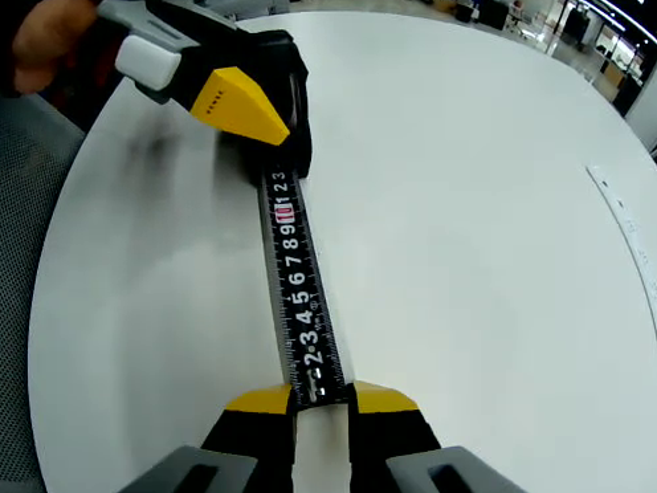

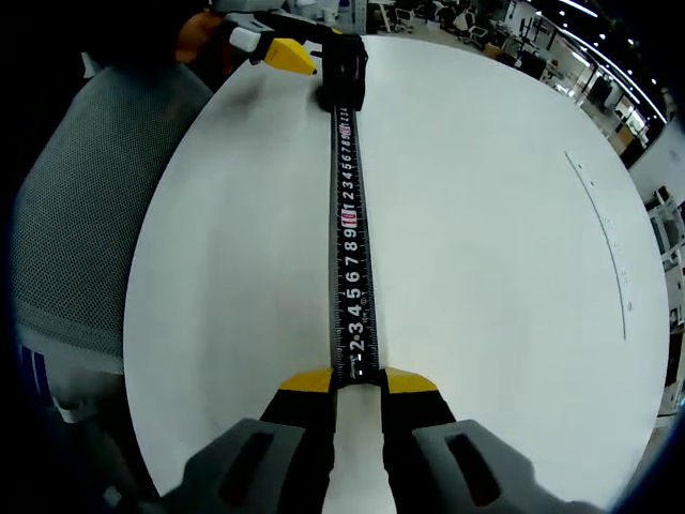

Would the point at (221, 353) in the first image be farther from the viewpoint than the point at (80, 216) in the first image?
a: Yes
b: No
b
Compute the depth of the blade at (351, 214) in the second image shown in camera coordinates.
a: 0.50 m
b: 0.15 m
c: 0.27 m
b
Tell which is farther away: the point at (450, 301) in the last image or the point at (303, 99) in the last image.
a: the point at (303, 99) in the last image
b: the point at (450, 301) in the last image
a
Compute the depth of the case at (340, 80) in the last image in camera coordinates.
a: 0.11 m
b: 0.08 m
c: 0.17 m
c
